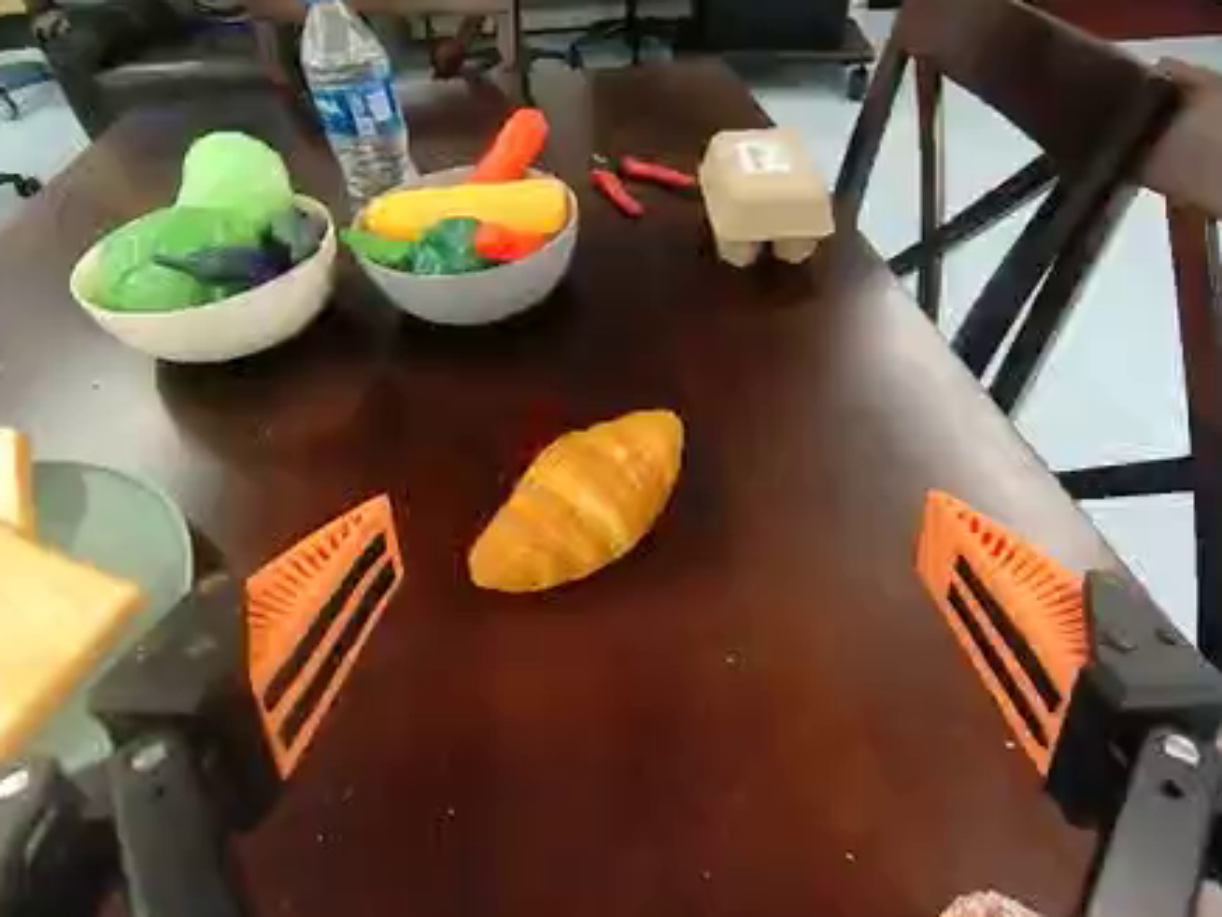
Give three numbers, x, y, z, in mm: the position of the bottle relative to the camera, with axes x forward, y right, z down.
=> (494, -233, -226)
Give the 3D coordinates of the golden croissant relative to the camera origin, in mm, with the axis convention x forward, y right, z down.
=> (337, -35, 54)
